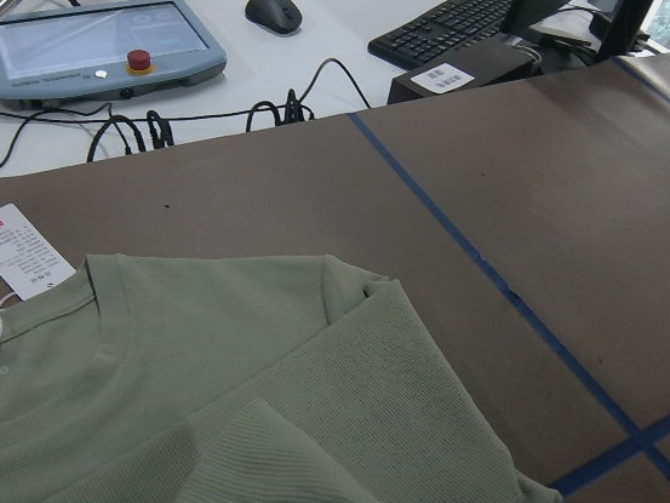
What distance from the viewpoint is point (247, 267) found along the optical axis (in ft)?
1.387

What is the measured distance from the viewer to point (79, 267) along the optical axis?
40.0cm

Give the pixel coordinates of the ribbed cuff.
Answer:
[286,481]

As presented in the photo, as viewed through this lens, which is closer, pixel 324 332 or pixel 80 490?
pixel 80 490

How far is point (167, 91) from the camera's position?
76.1 centimetres

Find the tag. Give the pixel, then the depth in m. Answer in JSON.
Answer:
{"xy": [17, 251], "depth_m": 0.406}

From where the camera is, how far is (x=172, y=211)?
0.456 metres

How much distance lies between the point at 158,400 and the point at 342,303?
0.474 feet

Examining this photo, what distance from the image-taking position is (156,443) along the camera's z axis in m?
0.319

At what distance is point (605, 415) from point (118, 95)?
654 mm

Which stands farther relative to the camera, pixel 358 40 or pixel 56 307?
pixel 358 40

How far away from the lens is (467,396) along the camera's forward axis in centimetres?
35.2

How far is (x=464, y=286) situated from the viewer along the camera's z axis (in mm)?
439

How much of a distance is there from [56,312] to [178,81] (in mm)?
475

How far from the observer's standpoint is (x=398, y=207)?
0.496 m

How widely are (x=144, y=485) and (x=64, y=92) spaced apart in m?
0.552

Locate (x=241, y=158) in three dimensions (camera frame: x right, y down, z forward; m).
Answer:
(-0.085, -0.085, 0.516)

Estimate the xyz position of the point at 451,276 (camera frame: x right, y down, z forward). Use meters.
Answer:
(0.091, 0.020, 0.445)

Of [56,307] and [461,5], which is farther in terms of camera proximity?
[461,5]
